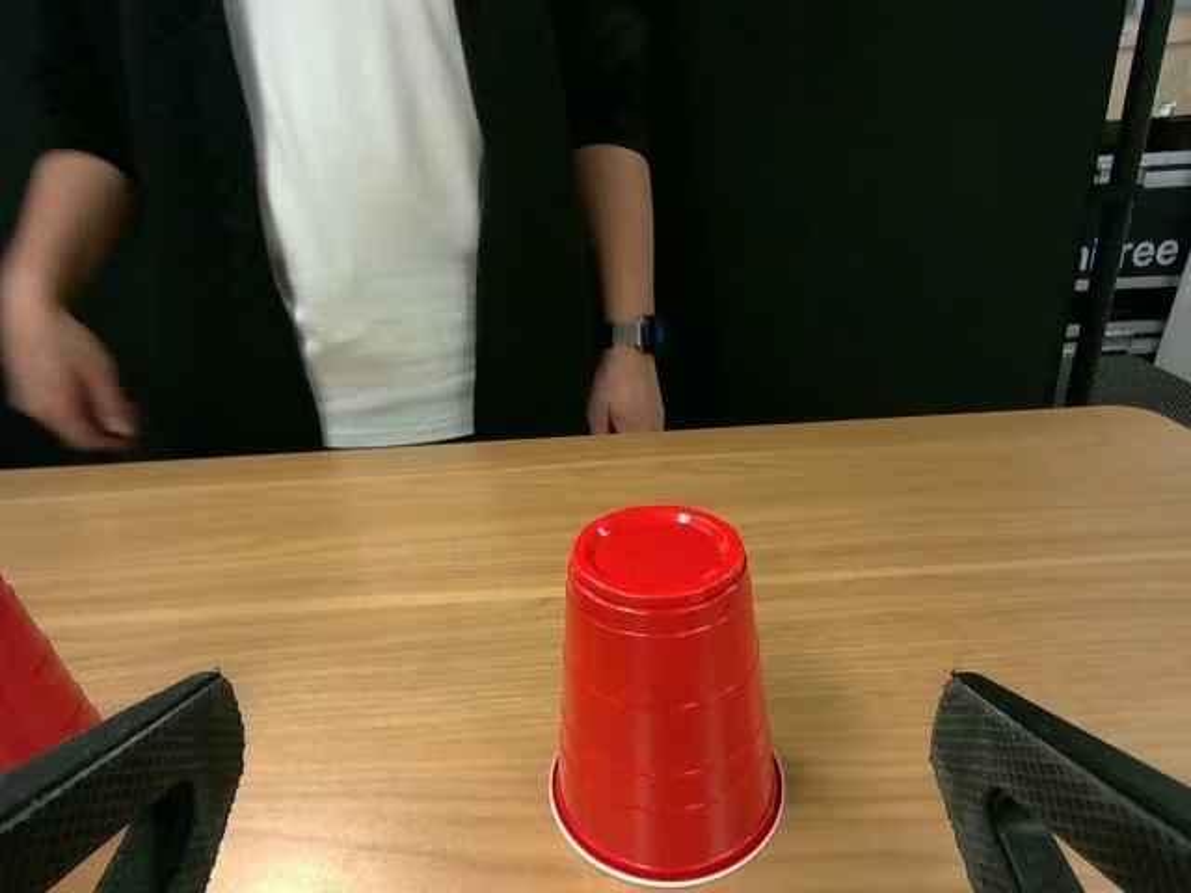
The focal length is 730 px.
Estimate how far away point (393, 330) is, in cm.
65.4
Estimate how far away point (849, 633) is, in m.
0.376
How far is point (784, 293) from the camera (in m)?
0.828
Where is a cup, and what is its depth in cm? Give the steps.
Pixel: (667, 789)
Opposite edges: (562, 696), (763, 696)
Size in pixels = 763 - 562 = 201 px
Physical size ~ 7.1 cm
Depth = focal length * physical size / size in pixels = 730 * 7.1 / 201 = 25.8 cm
